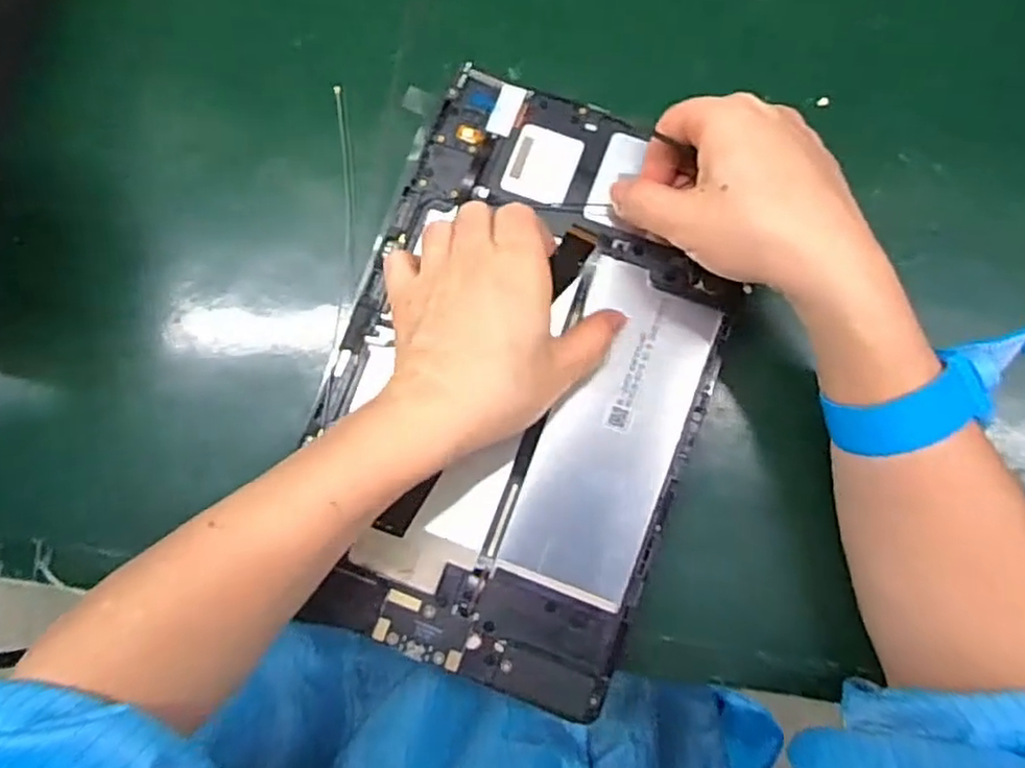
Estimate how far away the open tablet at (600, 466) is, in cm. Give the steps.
Endpoints: (613, 115), (423, 662)
Physical size ≈ 24.1 cm
Size in the image = sqrt((613 - 423)^2 + (662 - 115)^2) = 579 px
Focal length ≈ 710 px
Distance from the camera = focal length * physical size / size in the image = 710 * 24.1 / 579 = 29.6 cm
